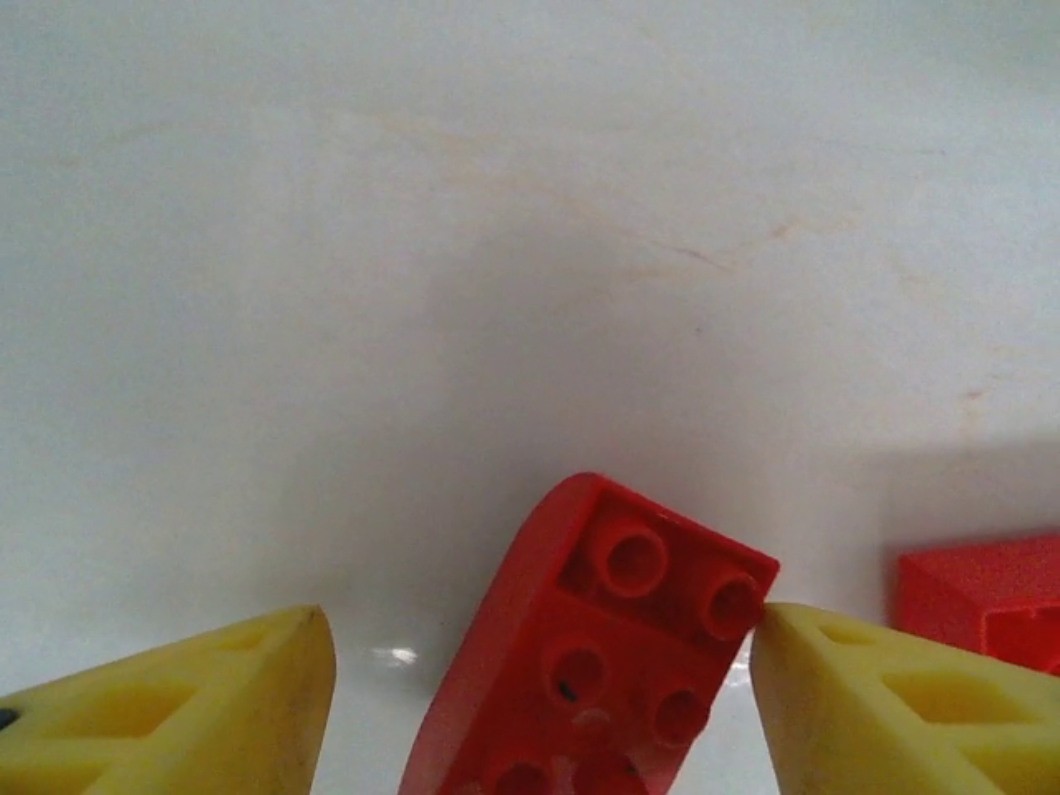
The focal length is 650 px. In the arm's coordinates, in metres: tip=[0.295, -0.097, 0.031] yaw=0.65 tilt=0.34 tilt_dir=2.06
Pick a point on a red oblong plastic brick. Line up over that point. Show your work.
Red oblong plastic brick: at (616, 613)
Spot straight below the gripper: (541, 638)
Offset right in the picture: about 0.009 m
Offset up in the picture: about 0.008 m
Picture right, in the arm's axes = (cos(yaw), sin(yaw)) = (cos(0.65), sin(0.65)) = (0.796, 0.605)
Picture up, in the arm's axes = (-sin(yaw), cos(yaw)) = (-0.605, 0.796)
Move = offset right * picture right + offset up * picture up = 0.009 * (0.796, 0.605) + 0.008 * (-0.605, 0.796) = (0.002, 0.012) m
New position = tip + move = (0.295, -0.097) + (0.002, 0.012) = (0.297, -0.085) m
Length of the move = sqrt(0.002^2 + 0.012^2) = 0.012 m
Lined up before the move (within 0.02 m)? 0.012 < 0.02, so yes
